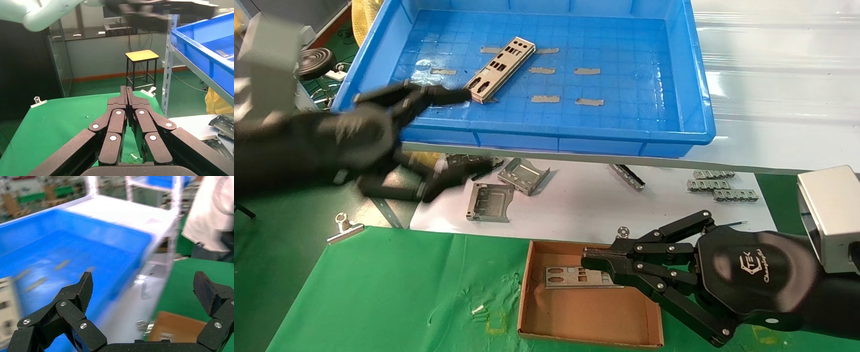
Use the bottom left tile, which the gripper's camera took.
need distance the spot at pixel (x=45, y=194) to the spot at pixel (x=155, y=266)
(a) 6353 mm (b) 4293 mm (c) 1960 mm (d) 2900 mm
d
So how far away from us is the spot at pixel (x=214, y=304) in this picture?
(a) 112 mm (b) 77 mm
a
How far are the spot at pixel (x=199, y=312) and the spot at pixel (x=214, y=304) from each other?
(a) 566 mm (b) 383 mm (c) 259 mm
a
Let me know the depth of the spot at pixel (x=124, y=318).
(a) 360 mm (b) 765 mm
b
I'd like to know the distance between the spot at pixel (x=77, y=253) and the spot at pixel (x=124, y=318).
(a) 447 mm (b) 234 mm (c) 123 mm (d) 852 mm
a
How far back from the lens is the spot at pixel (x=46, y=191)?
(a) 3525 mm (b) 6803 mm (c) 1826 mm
a
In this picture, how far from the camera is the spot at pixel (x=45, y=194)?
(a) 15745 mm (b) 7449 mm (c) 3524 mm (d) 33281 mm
c
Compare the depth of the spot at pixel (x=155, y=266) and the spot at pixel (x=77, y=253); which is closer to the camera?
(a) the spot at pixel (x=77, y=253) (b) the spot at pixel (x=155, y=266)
a
